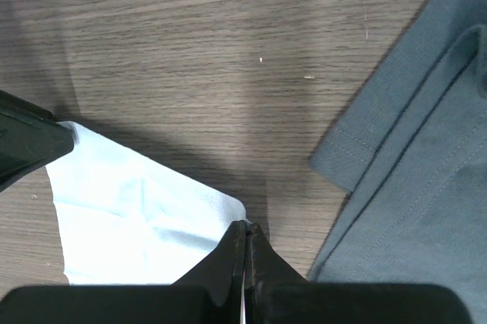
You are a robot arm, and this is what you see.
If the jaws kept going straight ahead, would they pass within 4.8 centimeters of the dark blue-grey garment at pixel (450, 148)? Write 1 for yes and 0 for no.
0
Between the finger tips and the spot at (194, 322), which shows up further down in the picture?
the spot at (194, 322)
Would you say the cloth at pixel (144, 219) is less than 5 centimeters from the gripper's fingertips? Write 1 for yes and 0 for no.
0
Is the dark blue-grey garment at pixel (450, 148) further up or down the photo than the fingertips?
up
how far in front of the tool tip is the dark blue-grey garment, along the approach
1.4 centimeters
